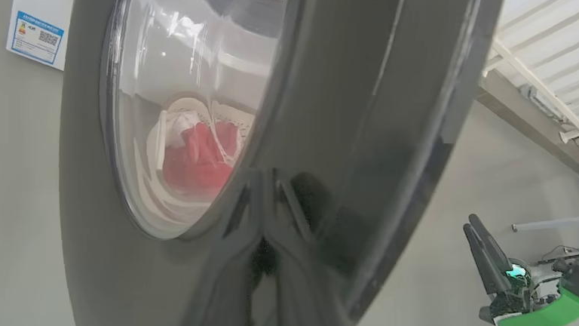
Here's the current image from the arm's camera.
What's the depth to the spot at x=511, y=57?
6.1 feet
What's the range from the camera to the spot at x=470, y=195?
5.0 feet
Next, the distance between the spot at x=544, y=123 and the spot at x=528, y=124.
0.7 feet
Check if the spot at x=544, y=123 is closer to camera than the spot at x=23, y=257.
no
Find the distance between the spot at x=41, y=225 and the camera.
1.8 feet
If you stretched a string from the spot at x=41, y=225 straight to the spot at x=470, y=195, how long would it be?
4.8 feet
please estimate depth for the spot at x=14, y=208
1.7 feet
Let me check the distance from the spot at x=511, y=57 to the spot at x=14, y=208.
6.9 feet
